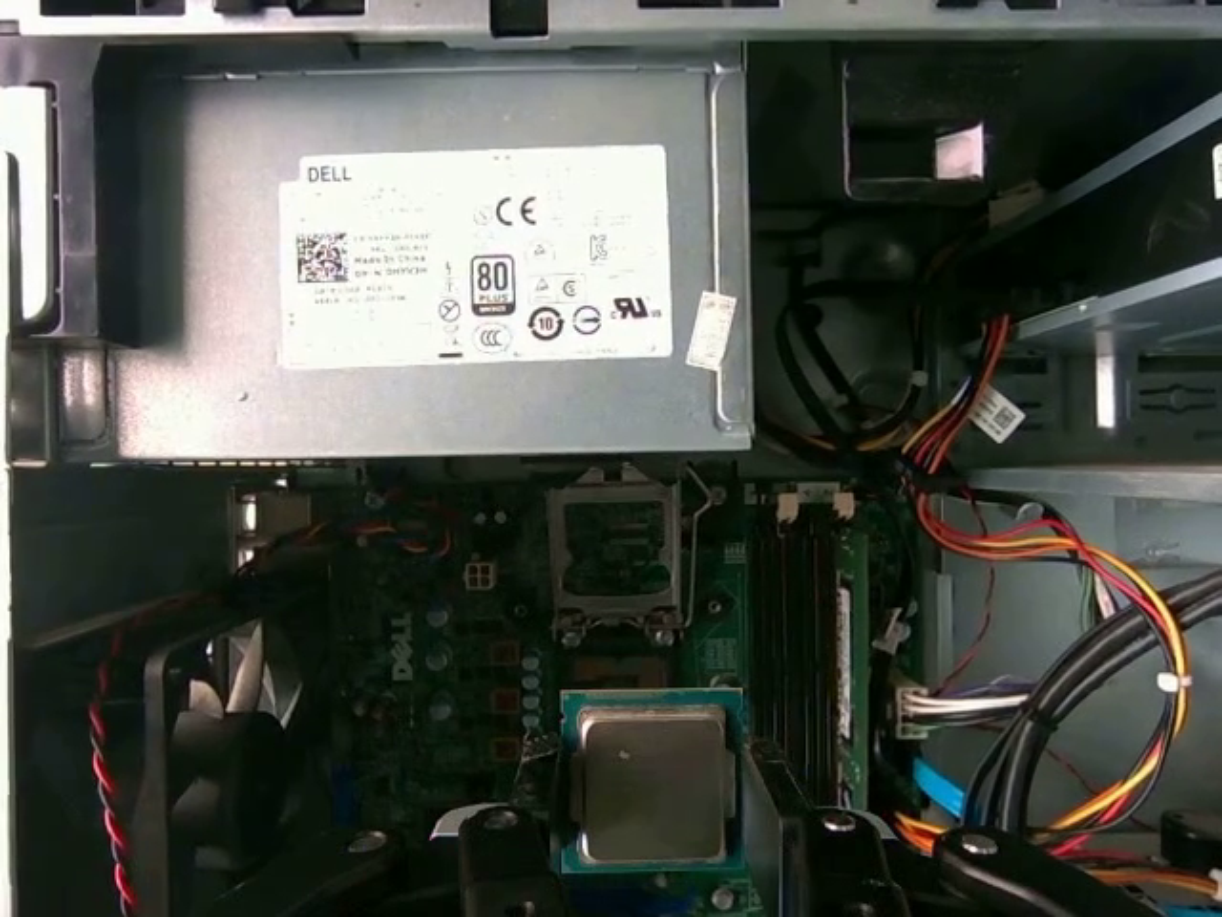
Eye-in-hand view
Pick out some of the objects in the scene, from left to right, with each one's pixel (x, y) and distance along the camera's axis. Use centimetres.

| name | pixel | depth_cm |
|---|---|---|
| black cooling fan | [233, 770] | 18.2 |
| silver power supply unit | [422, 253] | 15.1 |
| green computer motherboard | [459, 637] | 29.2 |
| metal CPU socket bracket | [657, 616] | 28.8 |
| black RAM module | [795, 564] | 28.9 |
| black cable bundle | [800, 314] | 30.1 |
| black cable bundle | [999, 789] | 23.6 |
| multicolored wire bundle | [999, 700] | 24.7 |
| multicolored wire bundle | [1133, 614] | 22.2 |

